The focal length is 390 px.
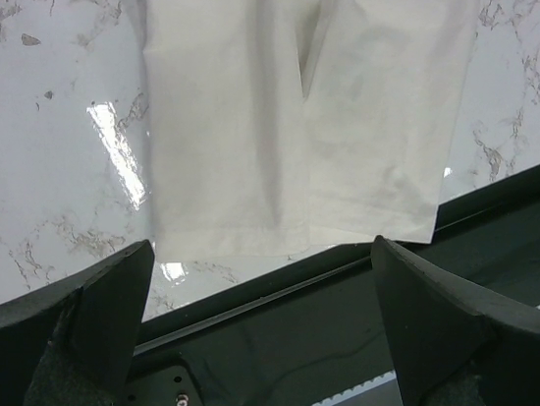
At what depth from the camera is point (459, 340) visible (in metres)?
0.083

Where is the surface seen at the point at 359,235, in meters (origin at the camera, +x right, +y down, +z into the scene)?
(0.076, 0.028, 0.329)

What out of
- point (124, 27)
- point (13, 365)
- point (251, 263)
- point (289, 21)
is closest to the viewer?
point (13, 365)

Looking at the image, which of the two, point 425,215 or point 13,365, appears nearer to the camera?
point 13,365

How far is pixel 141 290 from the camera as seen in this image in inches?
5.30

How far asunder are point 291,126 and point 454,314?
220 millimetres

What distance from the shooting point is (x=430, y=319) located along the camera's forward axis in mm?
98

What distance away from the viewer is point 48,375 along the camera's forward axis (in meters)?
0.077

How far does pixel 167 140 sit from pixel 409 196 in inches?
8.03

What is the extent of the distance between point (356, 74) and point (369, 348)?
245mm

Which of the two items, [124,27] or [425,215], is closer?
[124,27]

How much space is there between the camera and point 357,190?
31.6cm

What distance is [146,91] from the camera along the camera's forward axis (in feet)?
0.856

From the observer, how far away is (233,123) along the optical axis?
279 mm

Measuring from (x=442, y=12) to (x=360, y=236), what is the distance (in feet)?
0.605

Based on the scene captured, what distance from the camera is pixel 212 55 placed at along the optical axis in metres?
0.263

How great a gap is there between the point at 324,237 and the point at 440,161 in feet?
0.384

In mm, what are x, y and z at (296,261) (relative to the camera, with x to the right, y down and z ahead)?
(22, 49, 324)

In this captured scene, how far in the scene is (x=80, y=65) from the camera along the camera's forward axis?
247 mm

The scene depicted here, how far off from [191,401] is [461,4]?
38.7cm

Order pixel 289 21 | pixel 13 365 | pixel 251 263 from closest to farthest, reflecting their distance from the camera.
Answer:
pixel 13 365 → pixel 289 21 → pixel 251 263

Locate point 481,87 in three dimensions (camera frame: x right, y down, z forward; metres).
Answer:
(0.173, -0.095, 0.314)

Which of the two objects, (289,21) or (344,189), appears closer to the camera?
(289,21)
